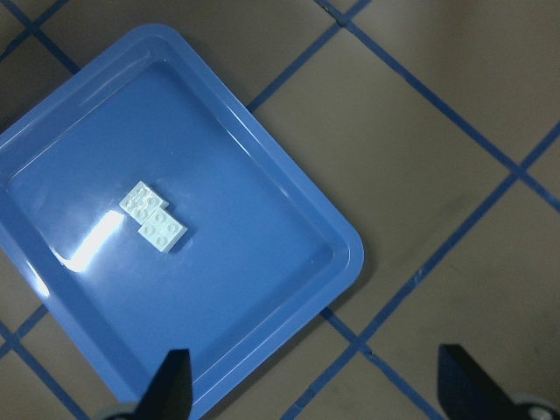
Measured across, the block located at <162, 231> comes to 3.5 centimeters.
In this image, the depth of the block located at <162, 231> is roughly 39.5 centimeters.
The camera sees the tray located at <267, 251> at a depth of 40.8 centimeters.
